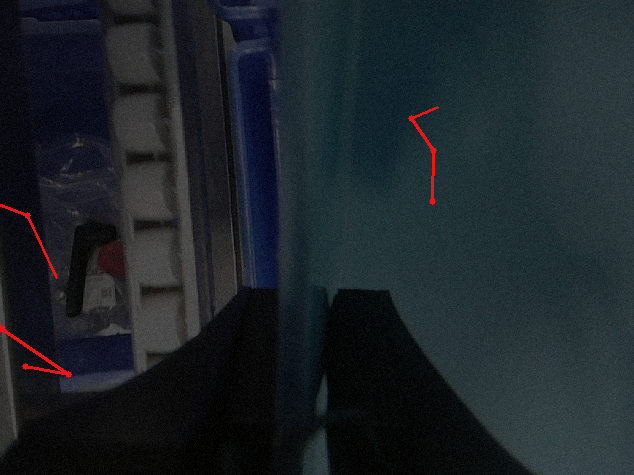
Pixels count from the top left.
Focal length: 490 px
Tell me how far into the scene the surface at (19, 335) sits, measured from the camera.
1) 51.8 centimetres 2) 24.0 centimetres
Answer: 2)
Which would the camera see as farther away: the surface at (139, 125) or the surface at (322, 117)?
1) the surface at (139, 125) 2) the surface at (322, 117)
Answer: 1)
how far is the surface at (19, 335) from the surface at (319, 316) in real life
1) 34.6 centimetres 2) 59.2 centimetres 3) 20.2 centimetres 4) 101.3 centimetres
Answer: 3)
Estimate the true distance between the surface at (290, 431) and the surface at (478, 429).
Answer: 2.9 centimetres
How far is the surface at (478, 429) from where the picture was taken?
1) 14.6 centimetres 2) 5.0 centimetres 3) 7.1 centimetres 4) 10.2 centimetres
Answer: 3)
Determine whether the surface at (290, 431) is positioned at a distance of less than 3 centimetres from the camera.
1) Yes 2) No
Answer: 2)
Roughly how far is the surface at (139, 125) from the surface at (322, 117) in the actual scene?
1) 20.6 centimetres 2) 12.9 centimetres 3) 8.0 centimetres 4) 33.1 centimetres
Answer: 2)
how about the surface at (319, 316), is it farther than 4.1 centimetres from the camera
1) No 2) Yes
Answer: 2)
